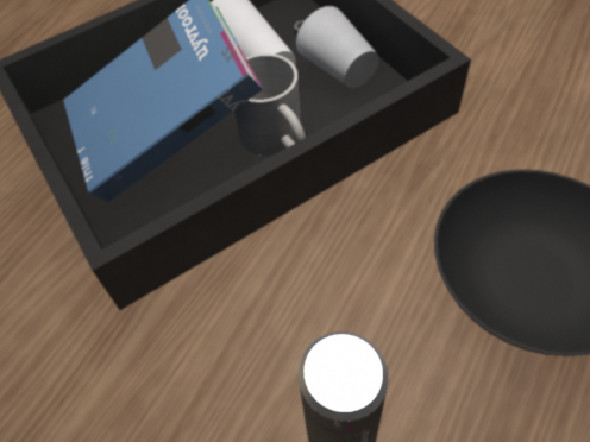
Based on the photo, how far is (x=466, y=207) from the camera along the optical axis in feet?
1.76

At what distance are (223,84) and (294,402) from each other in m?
0.27

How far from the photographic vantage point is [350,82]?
63.6 centimetres

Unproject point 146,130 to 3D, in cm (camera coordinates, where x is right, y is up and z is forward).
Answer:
(-13.4, 8.2, 52.9)

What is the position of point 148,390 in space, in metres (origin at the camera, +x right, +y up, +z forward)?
(-0.121, -0.138, 0.493)

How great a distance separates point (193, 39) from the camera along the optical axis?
0.54 meters

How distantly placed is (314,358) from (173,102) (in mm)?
278

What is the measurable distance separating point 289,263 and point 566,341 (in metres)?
0.23

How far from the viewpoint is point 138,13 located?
65.8cm

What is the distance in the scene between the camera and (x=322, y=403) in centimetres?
34.6

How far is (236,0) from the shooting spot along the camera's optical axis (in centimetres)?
66.2

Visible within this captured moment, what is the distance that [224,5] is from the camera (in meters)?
0.66

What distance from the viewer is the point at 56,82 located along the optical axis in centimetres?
66.1

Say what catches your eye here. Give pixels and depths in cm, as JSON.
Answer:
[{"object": "bowl", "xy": [546, 263], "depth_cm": 53.1}, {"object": "mug", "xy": [271, 114], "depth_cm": 56.5}, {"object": "book", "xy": [158, 96], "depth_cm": 53.7}]
